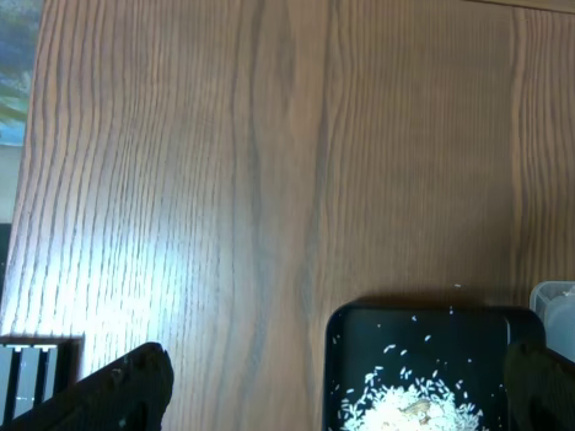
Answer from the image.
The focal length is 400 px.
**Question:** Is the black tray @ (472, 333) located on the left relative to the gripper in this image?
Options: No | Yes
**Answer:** No

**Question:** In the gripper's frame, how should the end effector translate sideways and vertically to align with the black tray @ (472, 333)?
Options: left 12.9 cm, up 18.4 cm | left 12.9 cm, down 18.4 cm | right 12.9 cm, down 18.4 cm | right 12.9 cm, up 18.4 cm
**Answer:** right 12.9 cm, down 18.4 cm

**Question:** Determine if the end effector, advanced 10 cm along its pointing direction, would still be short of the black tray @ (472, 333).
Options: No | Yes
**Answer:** Yes

